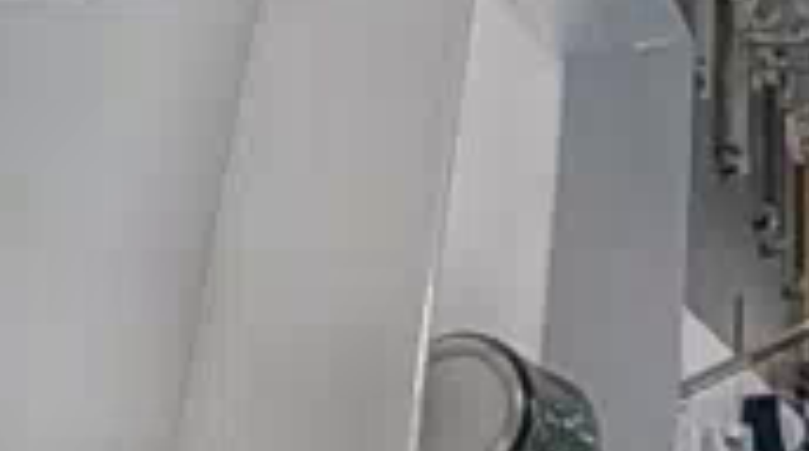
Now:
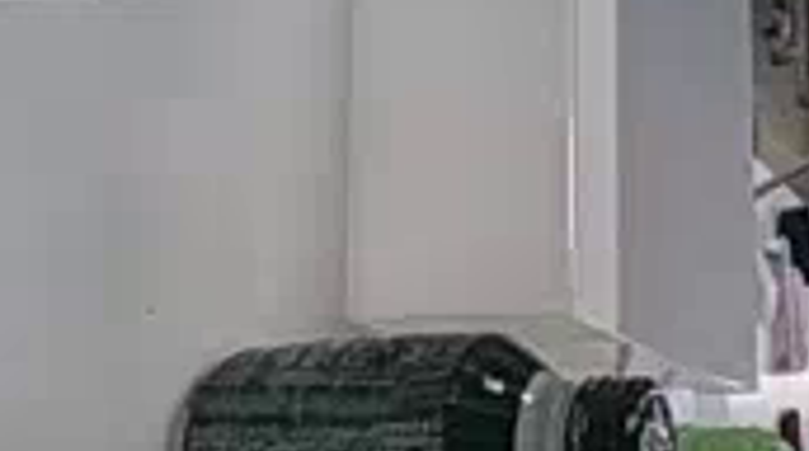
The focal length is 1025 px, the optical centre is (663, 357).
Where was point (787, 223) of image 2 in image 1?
[751, 411]
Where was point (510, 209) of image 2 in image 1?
[361, 378]
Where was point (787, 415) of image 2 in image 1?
out of view
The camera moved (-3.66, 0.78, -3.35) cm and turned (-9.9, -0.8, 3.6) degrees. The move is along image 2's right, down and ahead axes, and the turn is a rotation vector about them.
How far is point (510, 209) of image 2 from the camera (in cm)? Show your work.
In image 1: (361, 378)
Lens distortion: small
With the camera's turn undone = (361, 378) rotated by (9.9, 0.8, -3.6) degrees = (370, 219)
Parallax in x = 370 - 510 = -140 px
Pixels from centre = 370 - 663 = -293 px
Depth = (focal length × move right - pixels from centre × move ahead) / parallax = (1025 × (-3.66) - (-293) × (-3.35)) / (-140) = (-3751.5 - 981.55) / (-140) = -4733.05 / (-140) = 33.8 cm
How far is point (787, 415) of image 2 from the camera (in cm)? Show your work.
In image 1: out of view, so can't triangulate
Estimated depth ≈ 152.5 cm
